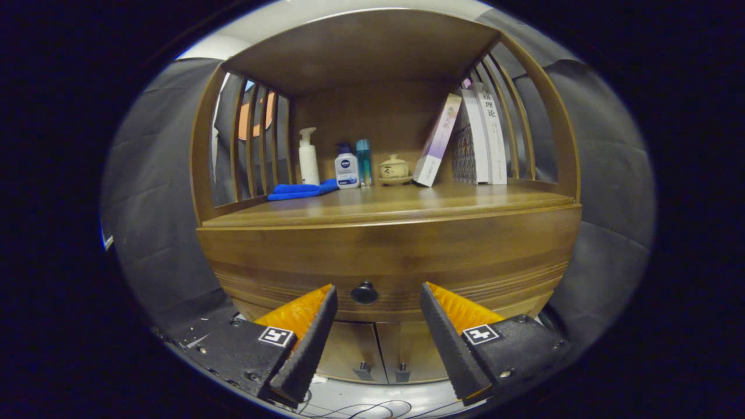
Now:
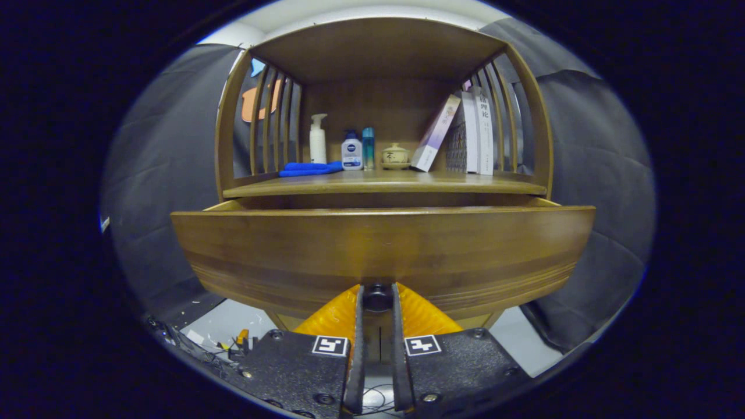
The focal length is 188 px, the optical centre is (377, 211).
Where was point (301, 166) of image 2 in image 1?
[290, 188]
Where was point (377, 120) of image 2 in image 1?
[372, 129]
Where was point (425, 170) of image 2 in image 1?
[428, 184]
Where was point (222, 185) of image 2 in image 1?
[200, 216]
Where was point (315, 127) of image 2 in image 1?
[304, 143]
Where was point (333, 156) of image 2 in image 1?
[326, 174]
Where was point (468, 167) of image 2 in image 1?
[478, 177]
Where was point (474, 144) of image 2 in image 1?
[482, 148]
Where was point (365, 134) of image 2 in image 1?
[359, 147]
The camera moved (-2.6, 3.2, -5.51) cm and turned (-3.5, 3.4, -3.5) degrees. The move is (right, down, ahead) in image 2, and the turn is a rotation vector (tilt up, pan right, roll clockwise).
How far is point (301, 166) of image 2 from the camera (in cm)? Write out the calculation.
Same point in image 1: (290, 188)
Lens distortion: too large to triangulate
Estimated depth ≈ 42.4 cm
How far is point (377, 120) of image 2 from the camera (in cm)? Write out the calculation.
Same point in image 1: (372, 129)
Lens distortion: too large to triangulate
Estimated depth ≈ 51.4 cm
